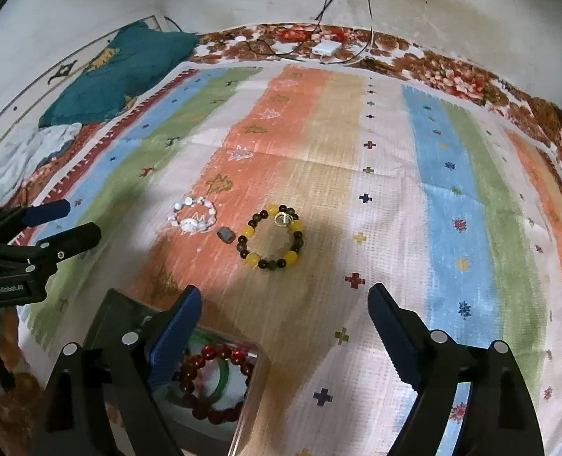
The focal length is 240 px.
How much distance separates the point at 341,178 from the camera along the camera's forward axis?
1.018 ft

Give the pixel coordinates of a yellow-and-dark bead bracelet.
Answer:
(251, 259)

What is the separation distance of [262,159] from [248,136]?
69mm

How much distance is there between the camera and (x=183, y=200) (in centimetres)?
30.1

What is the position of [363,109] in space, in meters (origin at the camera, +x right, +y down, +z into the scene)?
(0.164, -0.238, 0.422)

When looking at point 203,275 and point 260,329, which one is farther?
point 203,275

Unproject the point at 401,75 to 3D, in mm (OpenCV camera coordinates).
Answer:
(353, -457, 546)

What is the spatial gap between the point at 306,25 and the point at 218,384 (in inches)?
42.72

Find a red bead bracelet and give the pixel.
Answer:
(219, 405)

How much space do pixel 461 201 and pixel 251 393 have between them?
351 mm

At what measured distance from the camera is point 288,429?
0.147 metres

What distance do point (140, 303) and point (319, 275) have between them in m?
0.166

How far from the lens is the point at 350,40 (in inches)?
25.96

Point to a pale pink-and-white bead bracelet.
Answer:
(195,214)

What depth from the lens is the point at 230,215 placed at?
0.932 ft

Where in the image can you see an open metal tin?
[246, 420]

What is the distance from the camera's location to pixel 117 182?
335 millimetres

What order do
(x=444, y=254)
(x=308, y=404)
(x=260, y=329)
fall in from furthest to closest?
1. (x=444, y=254)
2. (x=260, y=329)
3. (x=308, y=404)

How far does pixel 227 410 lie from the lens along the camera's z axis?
15.9cm

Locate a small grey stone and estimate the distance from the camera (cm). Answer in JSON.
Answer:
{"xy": [226, 235], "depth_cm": 26.1}

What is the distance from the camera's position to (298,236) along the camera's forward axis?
0.853 feet

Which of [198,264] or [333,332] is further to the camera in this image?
[198,264]

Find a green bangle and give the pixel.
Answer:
(224, 377)
